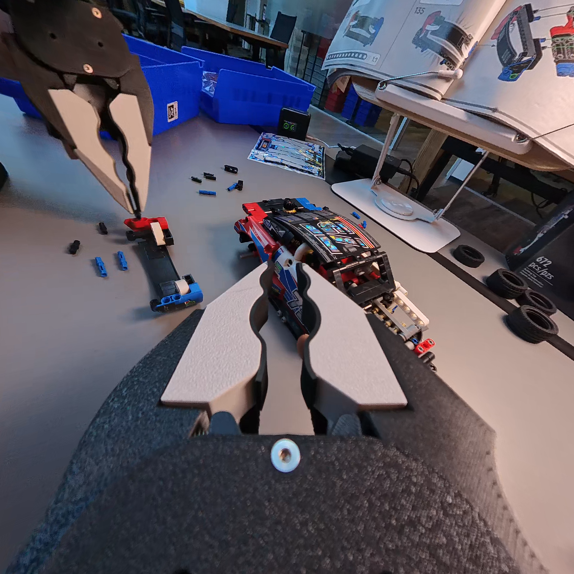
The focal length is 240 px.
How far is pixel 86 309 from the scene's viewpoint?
7.69 inches

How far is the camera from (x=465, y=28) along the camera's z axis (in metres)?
0.28

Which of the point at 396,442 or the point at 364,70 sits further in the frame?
the point at 364,70

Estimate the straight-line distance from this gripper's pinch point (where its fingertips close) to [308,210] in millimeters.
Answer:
144

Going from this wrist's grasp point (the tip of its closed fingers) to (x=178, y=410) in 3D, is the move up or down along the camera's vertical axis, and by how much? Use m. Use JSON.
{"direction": "down", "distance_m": 0.046}

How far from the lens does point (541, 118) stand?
26.8 centimetres

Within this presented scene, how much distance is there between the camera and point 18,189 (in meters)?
0.27

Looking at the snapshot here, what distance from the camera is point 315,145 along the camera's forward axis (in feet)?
2.02

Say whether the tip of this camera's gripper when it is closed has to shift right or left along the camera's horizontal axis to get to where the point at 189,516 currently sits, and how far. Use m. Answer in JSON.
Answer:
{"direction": "left", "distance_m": 0.017}

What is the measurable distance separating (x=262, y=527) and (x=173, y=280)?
22.0 cm

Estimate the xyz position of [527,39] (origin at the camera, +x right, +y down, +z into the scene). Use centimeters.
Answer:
(26.5, -27.3, 26.5)

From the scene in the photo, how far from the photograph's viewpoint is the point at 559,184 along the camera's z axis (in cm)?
122.1

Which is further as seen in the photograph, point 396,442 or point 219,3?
point 219,3

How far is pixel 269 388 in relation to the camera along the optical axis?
18.6cm

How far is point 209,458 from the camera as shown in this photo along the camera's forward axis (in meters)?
0.05

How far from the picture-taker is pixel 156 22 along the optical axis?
3.25 metres

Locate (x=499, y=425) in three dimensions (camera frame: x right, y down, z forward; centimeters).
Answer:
(18.3, 11.9, 20.7)

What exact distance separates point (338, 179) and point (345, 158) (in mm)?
70

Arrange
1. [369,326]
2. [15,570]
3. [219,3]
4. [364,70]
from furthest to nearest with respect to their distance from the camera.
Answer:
1. [219,3]
2. [364,70]
3. [369,326]
4. [15,570]

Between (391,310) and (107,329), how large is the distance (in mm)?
238

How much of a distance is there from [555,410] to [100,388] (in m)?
0.39

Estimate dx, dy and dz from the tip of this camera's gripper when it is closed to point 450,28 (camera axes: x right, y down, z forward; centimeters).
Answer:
(19.8, -29.7, 13.8)

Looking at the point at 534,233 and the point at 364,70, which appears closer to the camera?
the point at 364,70

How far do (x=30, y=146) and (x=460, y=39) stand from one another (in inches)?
22.64

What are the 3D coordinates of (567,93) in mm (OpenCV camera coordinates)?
(301, -207, 258)

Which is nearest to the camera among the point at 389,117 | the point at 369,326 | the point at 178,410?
the point at 178,410

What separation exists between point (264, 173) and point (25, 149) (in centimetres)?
33.7
